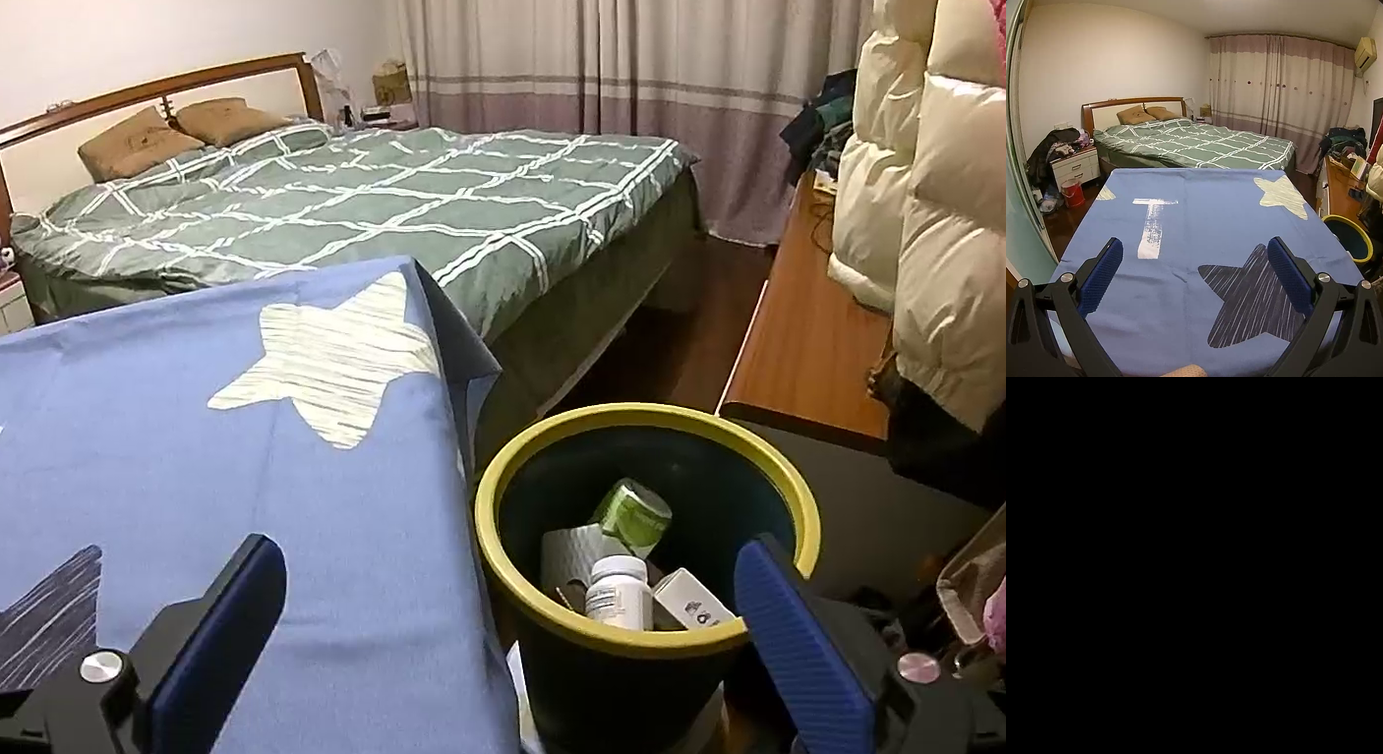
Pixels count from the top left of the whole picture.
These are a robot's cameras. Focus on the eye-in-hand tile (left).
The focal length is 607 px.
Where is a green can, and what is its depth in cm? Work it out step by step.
Pixel: (637, 510)
Endpoints: (605, 496), (662, 537)
Span in the image = √((662 − 605)² + (537 − 496)²) = 70 px
Physical span ≈ 5.8 cm
Depth = focal length × physical span ÷ span in the image = 607 × 5.8 ÷ 70 = 50.3 cm
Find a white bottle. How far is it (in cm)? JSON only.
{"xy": [617, 591], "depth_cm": 38.1}
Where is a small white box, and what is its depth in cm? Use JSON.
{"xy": [692, 600], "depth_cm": 37.9}
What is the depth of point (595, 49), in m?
2.752
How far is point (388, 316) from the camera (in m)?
0.518
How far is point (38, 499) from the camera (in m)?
0.328
